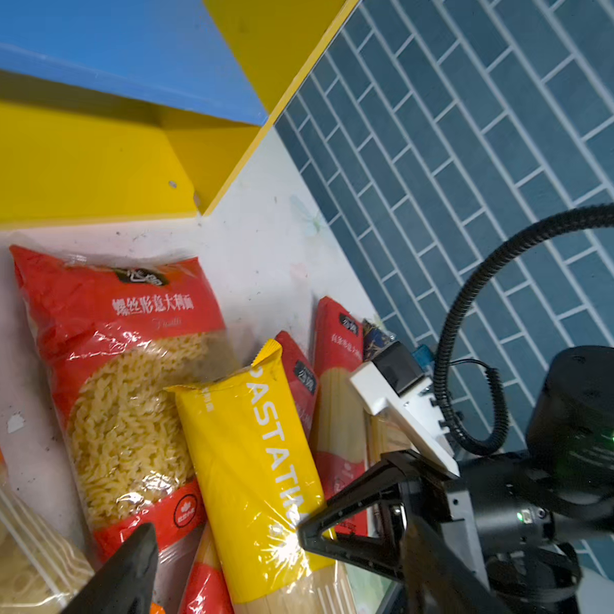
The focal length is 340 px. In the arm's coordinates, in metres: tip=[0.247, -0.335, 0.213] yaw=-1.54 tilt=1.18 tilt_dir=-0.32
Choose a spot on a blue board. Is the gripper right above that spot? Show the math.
Blue board: at (146, 49)
Going straight down, the gripper lands at: (75, 565)
Offset right in the picture ≈ -0.075 m, after correcting for the viewing angle (in raw pixels, the point is right of the landing spot)
Offset up in the picture ≈ 0.298 m
Picture right, in the arm's axes = (cos(yaw), sin(yaw)) = (cos(-1.54), sin(-1.54)) = (0.031, -1.000)
Picture up, in the arm's axes = (-sin(yaw), cos(yaw)) = (1.000, 0.031)
Move = offset right * picture right + offset up * picture up = -0.075 * (0.031, -1.000) + 0.298 * (1.000, 0.031) = (0.296, 0.084) m
New position = tip + move = (0.247, -0.335) + (0.296, 0.084) = (0.543, -0.251) m
Length of the move = sqrt(0.296^2 + 0.084^2) = 0.308 m
Lined up (within 0.02 m)? 0.308 >= 0.02, so no
